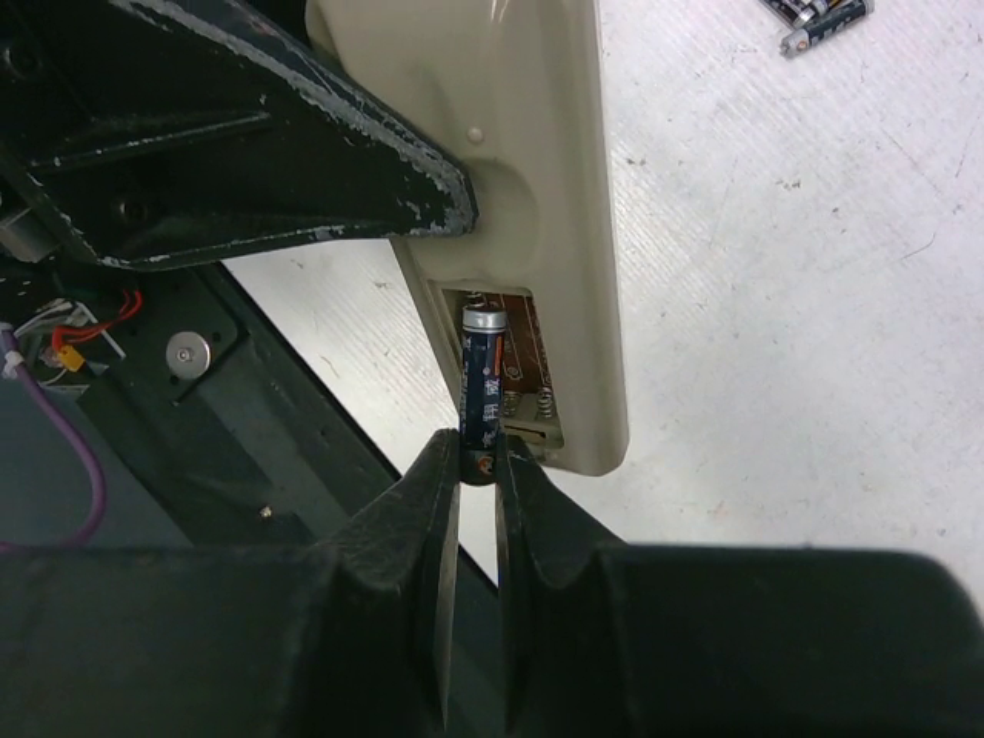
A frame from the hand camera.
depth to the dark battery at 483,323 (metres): 0.135
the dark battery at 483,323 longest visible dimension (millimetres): 42
